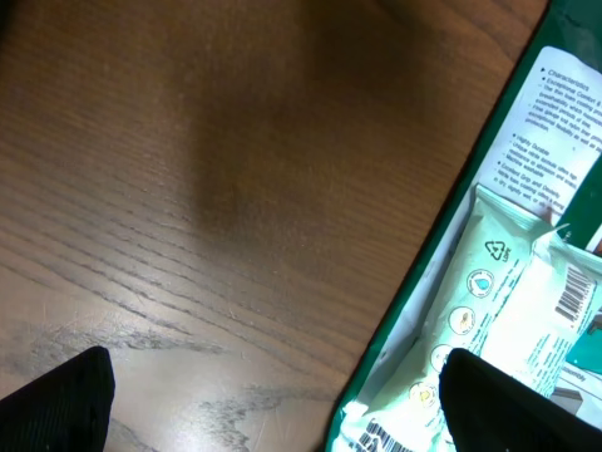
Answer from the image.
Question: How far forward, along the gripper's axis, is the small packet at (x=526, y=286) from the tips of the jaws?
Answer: Approx. 8.5 cm.

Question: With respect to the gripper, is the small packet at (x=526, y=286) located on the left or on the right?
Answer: Right.

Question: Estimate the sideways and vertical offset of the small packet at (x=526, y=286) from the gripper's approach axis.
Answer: 11.7 cm to the right, then 3.5 cm down.

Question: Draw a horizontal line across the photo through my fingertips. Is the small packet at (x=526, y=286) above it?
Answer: Yes.

